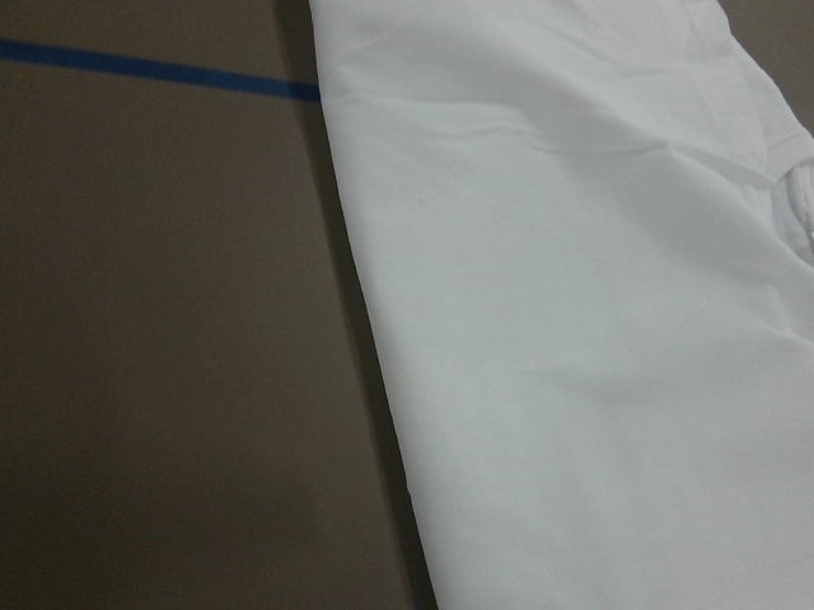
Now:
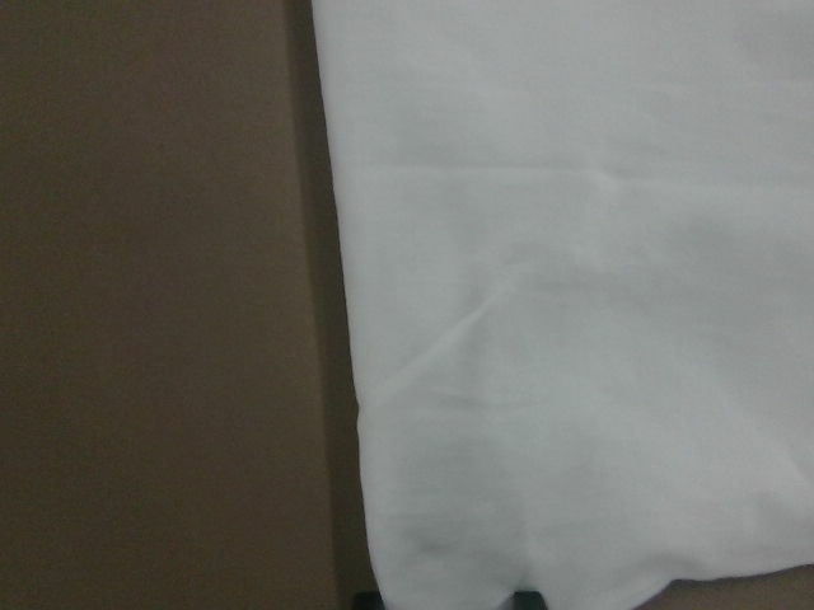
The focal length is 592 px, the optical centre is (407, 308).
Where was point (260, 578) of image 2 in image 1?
out of view
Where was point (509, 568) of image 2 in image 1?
out of view
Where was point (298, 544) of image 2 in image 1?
out of view
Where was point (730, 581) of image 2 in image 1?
out of view
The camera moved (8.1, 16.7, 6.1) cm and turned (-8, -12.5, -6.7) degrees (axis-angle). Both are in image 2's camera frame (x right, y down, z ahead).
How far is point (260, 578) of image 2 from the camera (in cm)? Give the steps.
Same point in image 1: out of view, so can't triangulate
Depth by eye ≈ 15.6 cm
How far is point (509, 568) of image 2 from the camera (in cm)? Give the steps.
Same point in image 1: out of view, so can't triangulate
Depth by eye ≈ 17.0 cm
